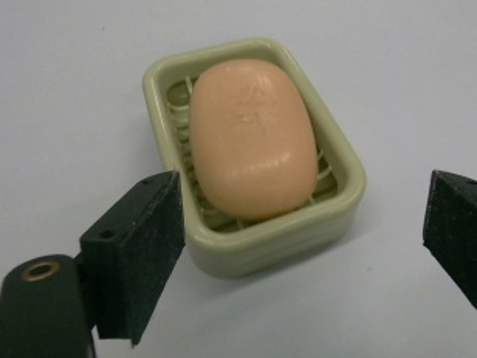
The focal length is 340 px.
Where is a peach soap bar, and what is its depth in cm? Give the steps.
Location: (253, 138)
Endpoints: (191, 160), (309, 118)
Apparent span = √((309 − 191)² + (160 − 118)²) = 125 px
Real span ≈ 5.7 cm
Depth = focal length × real span / apparent span = 340 × 5.7 / 125 = 15.5 cm
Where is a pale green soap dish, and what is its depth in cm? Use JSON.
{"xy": [273, 245], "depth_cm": 14.2}
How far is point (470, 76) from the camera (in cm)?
23.4
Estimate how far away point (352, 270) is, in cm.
15.9
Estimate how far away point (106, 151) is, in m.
0.19
